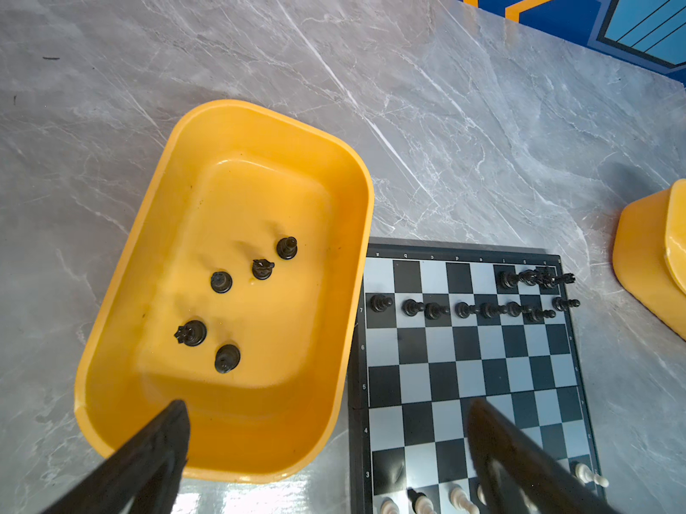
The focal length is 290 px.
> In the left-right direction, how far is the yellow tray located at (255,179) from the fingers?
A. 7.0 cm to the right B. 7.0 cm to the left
B.
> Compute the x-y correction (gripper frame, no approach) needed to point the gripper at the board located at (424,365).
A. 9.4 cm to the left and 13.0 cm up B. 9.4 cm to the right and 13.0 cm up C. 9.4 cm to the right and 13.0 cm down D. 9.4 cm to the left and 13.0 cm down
C.
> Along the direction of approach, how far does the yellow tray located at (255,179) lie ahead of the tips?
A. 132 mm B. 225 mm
B.
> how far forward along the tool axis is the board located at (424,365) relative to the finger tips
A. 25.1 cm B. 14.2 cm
B.
